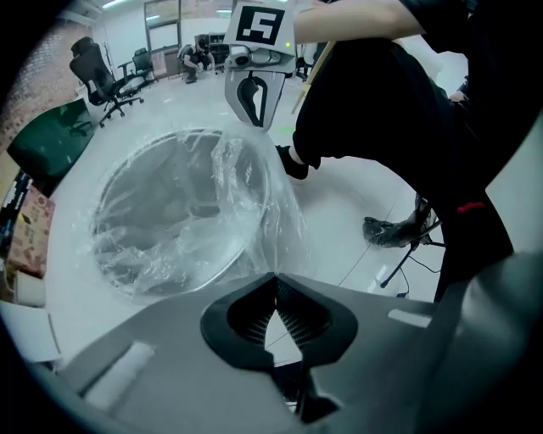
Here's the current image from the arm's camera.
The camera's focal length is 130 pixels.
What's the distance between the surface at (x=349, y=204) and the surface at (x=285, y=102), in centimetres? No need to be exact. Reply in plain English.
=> The surface at (x=349, y=204) and the surface at (x=285, y=102) are 122 centimetres apart.
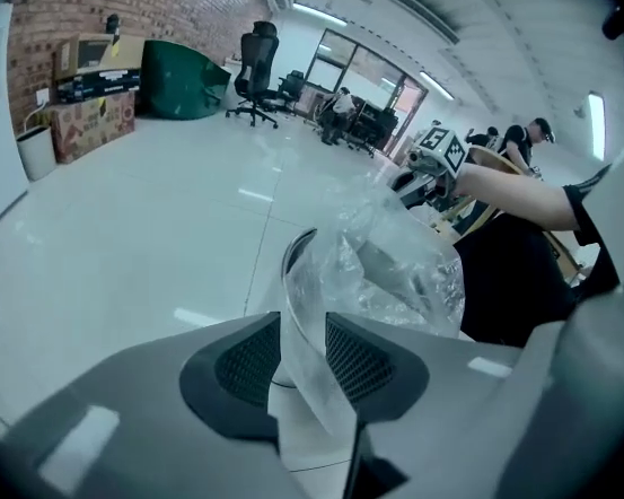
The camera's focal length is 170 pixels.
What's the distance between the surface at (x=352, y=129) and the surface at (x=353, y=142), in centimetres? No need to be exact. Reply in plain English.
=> The surface at (x=352, y=129) and the surface at (x=353, y=142) are 36 centimetres apart.
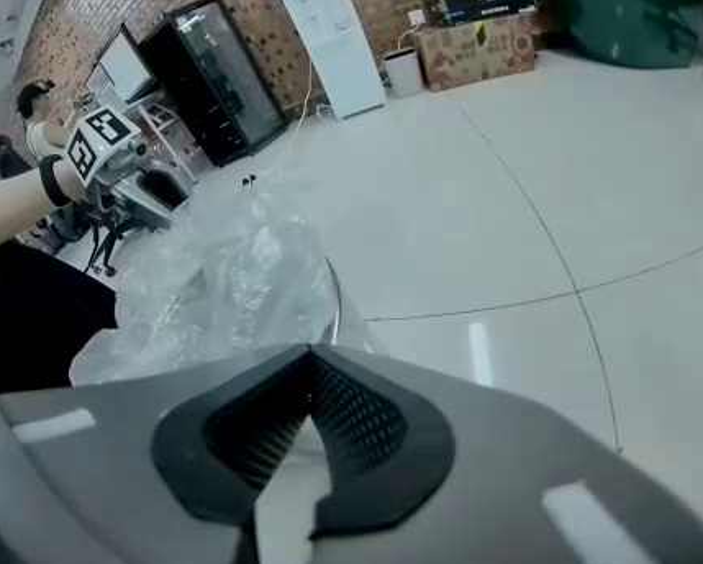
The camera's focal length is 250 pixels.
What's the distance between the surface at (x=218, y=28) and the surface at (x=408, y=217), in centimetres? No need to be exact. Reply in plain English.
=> The surface at (x=218, y=28) and the surface at (x=408, y=217) are 164 centimetres apart.
